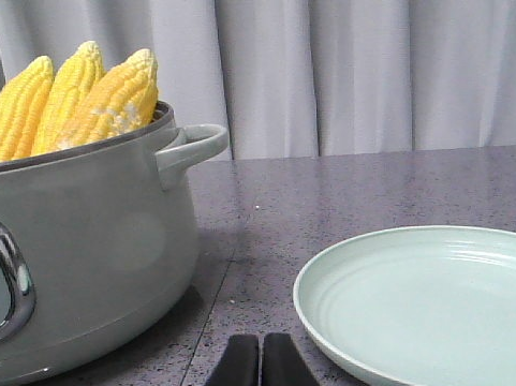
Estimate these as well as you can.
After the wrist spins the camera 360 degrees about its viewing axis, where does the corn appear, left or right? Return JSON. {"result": "left"}
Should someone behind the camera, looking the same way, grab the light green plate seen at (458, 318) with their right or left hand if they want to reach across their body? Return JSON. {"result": "left"}
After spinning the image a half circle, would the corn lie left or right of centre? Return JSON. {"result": "right"}
